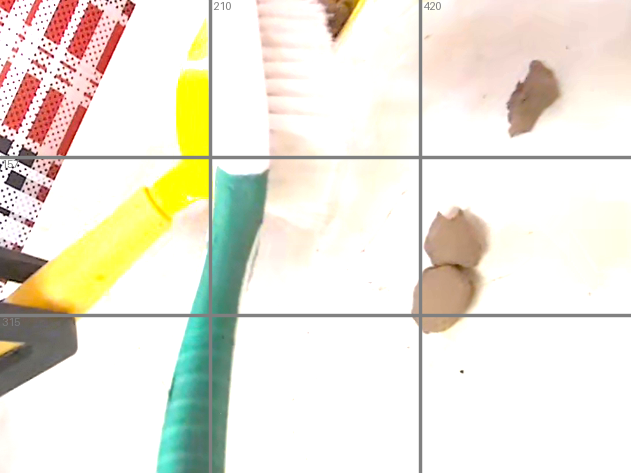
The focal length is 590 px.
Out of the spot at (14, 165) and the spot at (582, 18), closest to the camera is the spot at (582, 18).
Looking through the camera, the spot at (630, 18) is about 272mm away.
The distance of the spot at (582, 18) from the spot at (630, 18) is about 19mm.
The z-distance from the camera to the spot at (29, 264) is 207mm.
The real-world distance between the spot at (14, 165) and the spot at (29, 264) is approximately 545mm.
